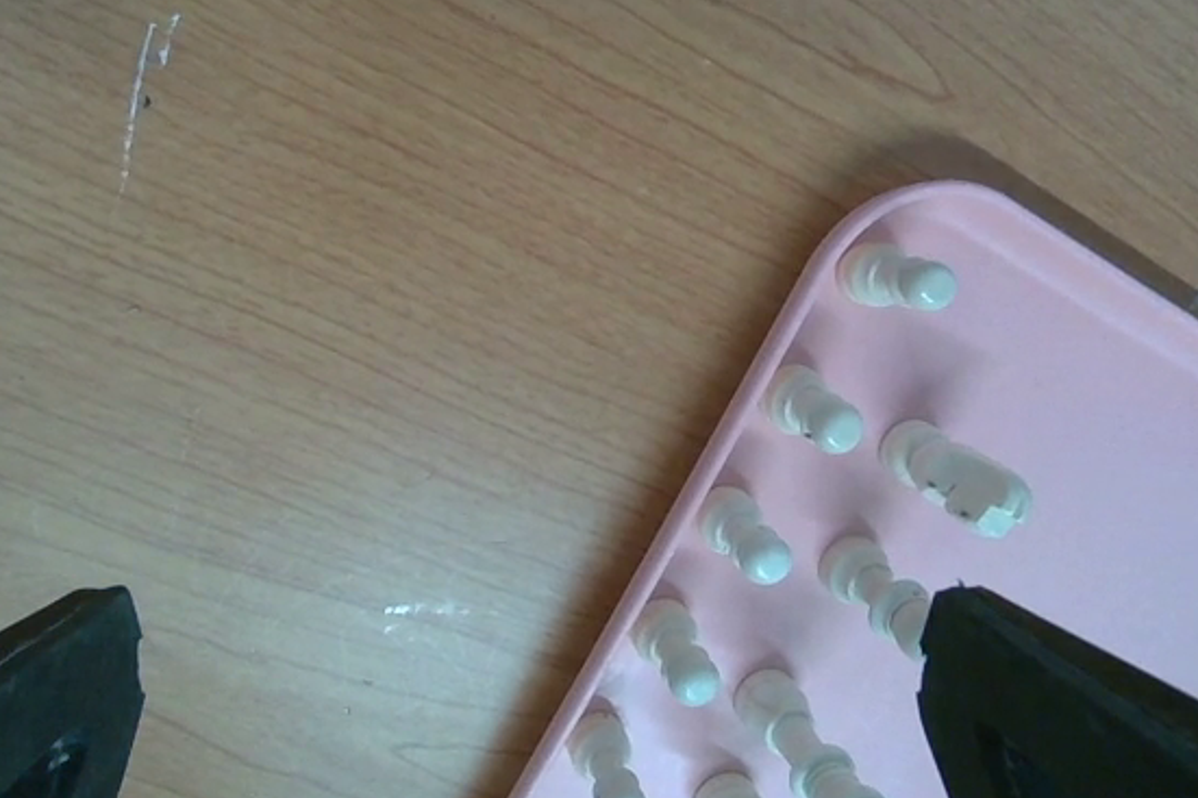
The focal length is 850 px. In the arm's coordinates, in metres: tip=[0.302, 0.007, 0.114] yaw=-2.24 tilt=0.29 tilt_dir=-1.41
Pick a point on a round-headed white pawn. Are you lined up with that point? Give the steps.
Round-headed white pawn: pixel (801, 405)
Going straight down, the gripper lands at: (439, 391)
Error right in the picture ≈ 0.079 m
Error up in the picture ≈ -0.002 m
Picture right, in the arm's axes = (cos(yaw), sin(yaw)) = (cos(-2.24), sin(-2.24)) = (-0.620, -0.784)
Picture up, in the arm's axes = (-sin(yaw), cos(yaw)) = (0.784, -0.620)
Move = error right · picture right + error up · picture up = 0.079 · (-0.620, -0.784) + (-0.002) · (0.784, -0.620) = (-0.051, -0.061) m
New position = tip + move = (0.302, 0.007) + (-0.051, -0.061) = (0.251, -0.054) m
Length of the move = √((-0.051)² + (-0.061)²) = 0.080 m
Lined up (within 0.02 m)? 0.080 ≥ 0.02, so no
